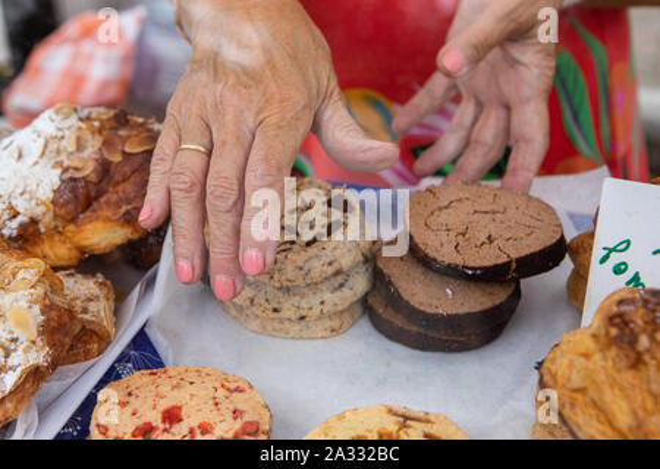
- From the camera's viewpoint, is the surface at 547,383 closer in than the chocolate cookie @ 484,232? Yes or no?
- yes
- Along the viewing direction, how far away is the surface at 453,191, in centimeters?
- Its depth is about 50.1 centimeters.
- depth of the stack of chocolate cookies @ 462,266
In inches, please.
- It's roughly 17.6 inches from the lens.
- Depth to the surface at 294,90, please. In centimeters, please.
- I'd estimate 43.2 centimeters.
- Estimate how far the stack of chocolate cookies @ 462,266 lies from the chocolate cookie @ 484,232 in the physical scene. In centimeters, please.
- Best guess: 3.0 centimeters.
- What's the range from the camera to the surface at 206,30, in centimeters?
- Maybe 44.7 centimeters.
